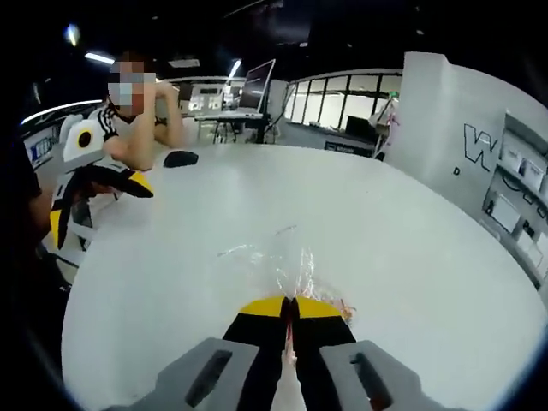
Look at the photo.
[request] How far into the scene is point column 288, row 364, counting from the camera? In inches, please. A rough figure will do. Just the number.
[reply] 4
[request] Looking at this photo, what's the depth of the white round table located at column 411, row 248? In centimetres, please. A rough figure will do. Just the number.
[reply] 25
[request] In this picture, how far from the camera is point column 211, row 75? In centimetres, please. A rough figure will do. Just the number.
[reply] 405
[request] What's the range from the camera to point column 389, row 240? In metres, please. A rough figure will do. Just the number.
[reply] 0.27
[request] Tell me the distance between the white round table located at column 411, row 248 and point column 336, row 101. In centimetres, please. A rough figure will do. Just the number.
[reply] 478
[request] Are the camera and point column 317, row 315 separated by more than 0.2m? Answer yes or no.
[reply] No
